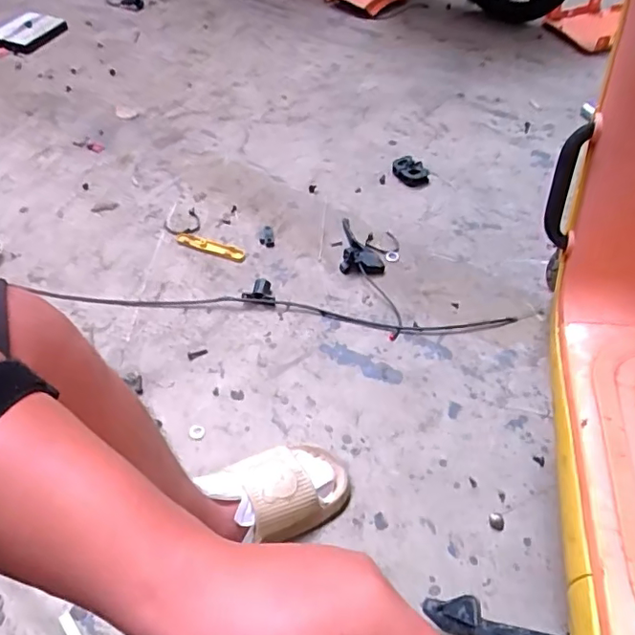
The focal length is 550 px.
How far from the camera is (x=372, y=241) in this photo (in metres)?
1.10

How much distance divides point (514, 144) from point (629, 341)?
884 mm

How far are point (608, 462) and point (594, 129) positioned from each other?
1.083ft

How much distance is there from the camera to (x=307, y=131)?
4.407ft

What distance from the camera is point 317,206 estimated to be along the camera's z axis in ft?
3.85

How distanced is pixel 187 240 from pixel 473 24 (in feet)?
4.05

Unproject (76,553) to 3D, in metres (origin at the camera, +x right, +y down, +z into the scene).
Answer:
(-0.095, 0.093, 0.216)

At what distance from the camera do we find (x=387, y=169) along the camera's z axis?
4.030ft

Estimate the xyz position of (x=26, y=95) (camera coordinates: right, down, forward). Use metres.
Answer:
(-0.767, -0.585, 1.439)

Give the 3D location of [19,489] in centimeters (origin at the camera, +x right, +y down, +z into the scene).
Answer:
(-12.0, 6.9, 22.1)

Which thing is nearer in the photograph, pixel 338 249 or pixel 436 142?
pixel 338 249

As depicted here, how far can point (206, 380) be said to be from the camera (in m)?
0.92

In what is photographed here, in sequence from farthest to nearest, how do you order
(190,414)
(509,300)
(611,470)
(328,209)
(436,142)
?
(436,142)
(328,209)
(509,300)
(190,414)
(611,470)

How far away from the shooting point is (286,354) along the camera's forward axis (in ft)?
3.09

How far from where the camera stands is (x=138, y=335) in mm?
987

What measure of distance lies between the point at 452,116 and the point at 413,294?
0.61 meters

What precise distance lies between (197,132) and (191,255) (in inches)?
16.33

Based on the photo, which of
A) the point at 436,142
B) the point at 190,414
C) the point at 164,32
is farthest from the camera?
the point at 164,32

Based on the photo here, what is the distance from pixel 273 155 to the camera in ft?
4.18

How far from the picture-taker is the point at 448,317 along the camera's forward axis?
0.97m

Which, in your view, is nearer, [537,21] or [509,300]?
[509,300]

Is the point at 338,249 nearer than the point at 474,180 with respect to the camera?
Yes

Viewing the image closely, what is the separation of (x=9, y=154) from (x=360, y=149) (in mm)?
835
